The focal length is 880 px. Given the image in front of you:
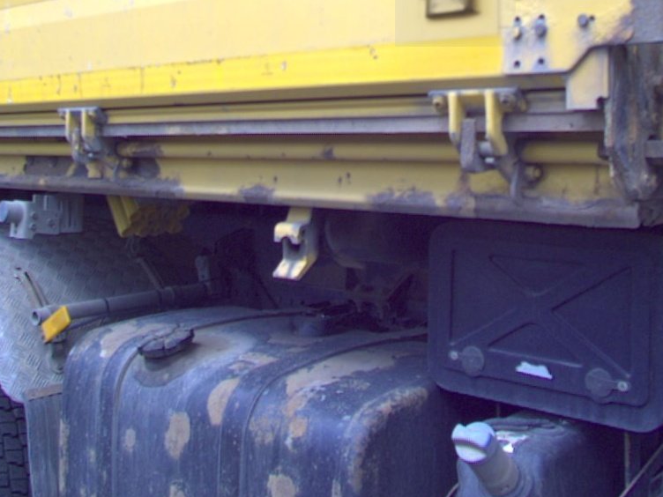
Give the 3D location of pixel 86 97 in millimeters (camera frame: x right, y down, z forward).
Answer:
(-545, -326, 1932)

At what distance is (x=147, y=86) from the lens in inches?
73.7

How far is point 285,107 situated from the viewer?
4.77ft

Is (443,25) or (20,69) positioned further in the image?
(20,69)

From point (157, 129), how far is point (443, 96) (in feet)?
1.77

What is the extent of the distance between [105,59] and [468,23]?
0.82 m

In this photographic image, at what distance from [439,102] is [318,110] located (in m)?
0.20

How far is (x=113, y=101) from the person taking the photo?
160 centimetres

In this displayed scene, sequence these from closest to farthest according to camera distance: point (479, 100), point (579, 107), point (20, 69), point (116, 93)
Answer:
point (579, 107) < point (479, 100) < point (116, 93) < point (20, 69)

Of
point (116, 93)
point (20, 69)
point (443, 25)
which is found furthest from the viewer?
point (20, 69)

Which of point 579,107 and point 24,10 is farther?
point 24,10

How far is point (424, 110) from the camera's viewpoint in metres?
1.40

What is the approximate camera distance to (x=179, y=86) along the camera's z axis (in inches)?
73.5

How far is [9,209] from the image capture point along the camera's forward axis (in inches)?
111

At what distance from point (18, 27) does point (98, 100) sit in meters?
0.24

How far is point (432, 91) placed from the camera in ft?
4.65

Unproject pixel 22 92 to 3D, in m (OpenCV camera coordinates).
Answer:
(-0.75, -0.36, 2.10)

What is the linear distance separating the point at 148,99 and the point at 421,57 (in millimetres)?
603

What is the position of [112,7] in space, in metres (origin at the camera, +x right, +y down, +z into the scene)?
(-0.47, -0.50, 1.86)

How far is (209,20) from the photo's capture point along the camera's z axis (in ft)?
6.08

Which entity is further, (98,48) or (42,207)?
(42,207)

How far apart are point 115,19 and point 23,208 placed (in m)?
1.12

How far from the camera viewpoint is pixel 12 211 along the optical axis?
2795mm
